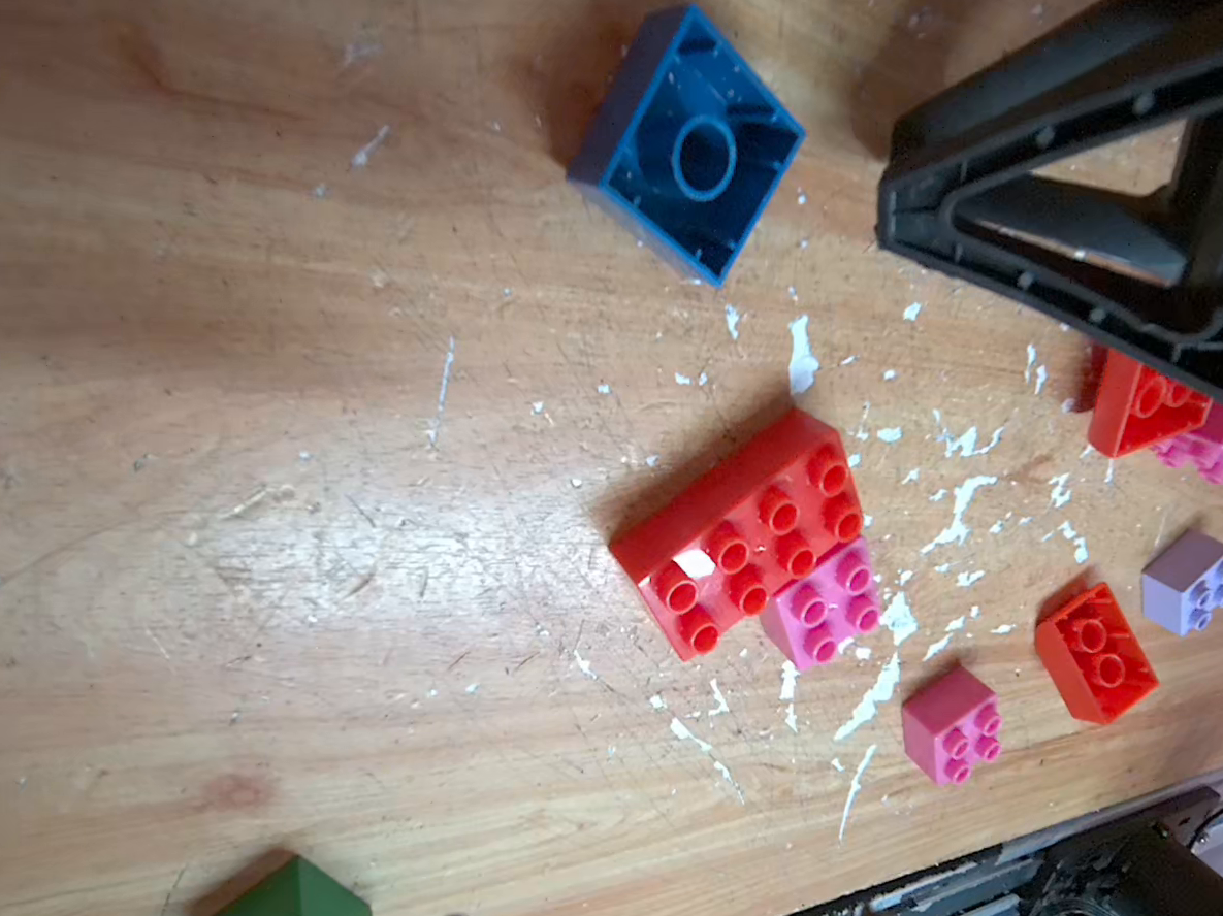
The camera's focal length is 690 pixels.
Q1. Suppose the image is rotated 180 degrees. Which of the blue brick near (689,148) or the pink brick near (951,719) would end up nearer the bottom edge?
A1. The blue brick

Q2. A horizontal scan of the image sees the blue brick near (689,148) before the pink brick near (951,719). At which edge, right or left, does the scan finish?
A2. Right

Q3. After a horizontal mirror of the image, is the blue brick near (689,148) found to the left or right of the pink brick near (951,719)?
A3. Right

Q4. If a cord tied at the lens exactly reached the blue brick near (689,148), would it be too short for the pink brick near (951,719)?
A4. Yes

